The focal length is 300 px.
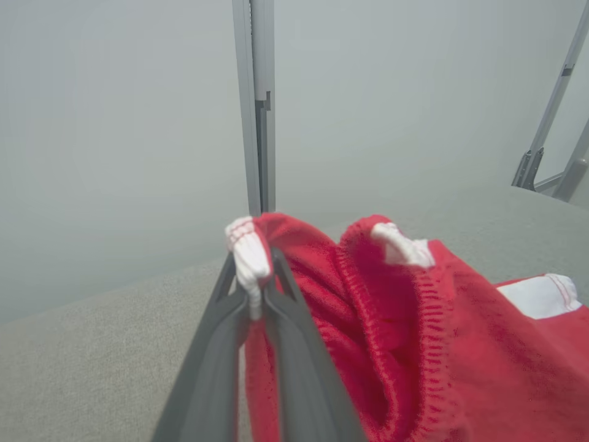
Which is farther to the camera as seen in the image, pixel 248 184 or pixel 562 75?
pixel 562 75

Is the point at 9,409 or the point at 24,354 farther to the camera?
the point at 24,354

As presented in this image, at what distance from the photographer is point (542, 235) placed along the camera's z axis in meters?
0.41

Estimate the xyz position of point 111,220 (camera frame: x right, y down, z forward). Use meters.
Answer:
(-0.320, -0.001, 0.502)

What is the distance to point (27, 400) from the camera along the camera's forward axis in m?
0.20

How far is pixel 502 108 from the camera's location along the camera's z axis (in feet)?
2.92

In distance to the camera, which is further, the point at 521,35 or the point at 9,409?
the point at 521,35

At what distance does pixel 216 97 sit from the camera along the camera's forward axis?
50.9 centimetres

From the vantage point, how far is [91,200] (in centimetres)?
46.8

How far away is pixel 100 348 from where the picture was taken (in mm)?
247

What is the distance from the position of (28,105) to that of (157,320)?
35.9cm

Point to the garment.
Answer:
(482, 369)

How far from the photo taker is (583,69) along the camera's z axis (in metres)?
0.92

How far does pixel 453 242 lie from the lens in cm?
39.1

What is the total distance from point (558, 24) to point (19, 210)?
1.33 metres

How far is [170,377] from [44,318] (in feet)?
0.56

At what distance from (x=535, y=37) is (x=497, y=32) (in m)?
0.17

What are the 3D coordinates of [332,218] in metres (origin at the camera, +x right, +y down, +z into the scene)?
(0.098, -0.007, 0.802)
